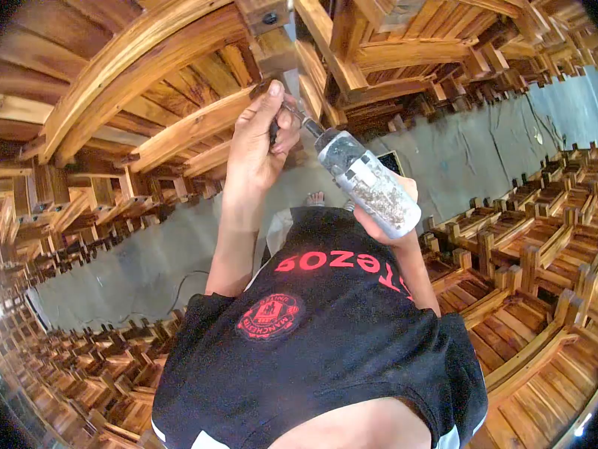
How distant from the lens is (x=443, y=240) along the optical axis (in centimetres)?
108.0

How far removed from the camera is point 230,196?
261 millimetres

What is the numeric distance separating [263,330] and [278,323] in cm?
1.5

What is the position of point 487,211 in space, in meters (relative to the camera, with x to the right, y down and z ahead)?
(1.238, -0.077, 1.137)

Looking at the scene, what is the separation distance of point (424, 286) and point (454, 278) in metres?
0.686

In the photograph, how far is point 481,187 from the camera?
1281 millimetres

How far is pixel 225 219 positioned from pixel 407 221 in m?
0.212

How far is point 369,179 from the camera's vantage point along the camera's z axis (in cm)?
20.2

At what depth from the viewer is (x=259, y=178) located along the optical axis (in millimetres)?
257

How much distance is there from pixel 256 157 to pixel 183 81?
26.2cm

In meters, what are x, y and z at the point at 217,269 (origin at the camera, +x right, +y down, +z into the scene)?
(-0.123, 0.068, 0.326)

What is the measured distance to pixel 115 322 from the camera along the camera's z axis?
1.459 metres

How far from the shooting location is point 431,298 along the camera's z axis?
0.329 metres

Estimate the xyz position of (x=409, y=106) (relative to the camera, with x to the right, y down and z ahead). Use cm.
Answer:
(68.1, -72.4, 115.9)

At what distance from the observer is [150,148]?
1.541 feet

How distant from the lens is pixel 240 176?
251mm
